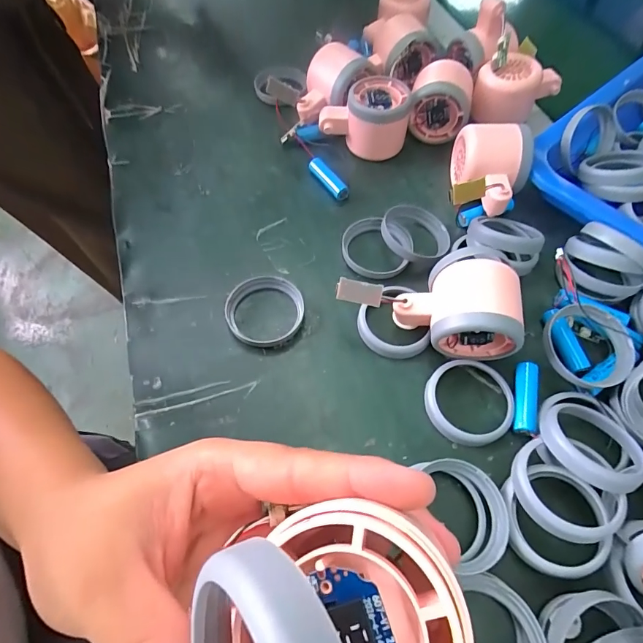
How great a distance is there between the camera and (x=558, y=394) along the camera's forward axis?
277mm

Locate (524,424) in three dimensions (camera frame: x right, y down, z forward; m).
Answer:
(0.131, 0.066, 0.263)

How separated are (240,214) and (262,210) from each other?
2.0cm

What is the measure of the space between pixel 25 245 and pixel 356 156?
4.164 feet

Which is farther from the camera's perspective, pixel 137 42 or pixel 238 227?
pixel 137 42

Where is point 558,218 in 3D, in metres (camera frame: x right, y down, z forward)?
(0.223, -0.097, 0.384)

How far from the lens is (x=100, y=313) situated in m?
1.190

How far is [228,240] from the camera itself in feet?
1.166

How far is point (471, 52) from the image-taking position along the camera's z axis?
43.4cm

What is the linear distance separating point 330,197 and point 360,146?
0.064 meters

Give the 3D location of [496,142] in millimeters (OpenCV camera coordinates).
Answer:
(145, -149, 339)

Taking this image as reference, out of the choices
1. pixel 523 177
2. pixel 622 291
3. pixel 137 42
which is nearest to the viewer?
pixel 622 291

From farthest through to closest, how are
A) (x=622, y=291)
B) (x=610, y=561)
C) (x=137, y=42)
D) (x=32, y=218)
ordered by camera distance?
(x=32, y=218)
(x=137, y=42)
(x=622, y=291)
(x=610, y=561)

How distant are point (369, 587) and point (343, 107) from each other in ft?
1.285

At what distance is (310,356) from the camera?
1.000 feet

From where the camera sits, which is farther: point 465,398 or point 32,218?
point 32,218

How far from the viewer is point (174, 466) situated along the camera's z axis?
14.3cm

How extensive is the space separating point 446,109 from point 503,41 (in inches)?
3.10

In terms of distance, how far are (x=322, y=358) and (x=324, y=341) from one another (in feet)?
0.044

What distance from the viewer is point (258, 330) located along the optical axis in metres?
0.311

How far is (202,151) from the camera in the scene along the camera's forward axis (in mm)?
403

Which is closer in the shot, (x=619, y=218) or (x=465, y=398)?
(x=465, y=398)

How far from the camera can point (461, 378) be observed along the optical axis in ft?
0.971
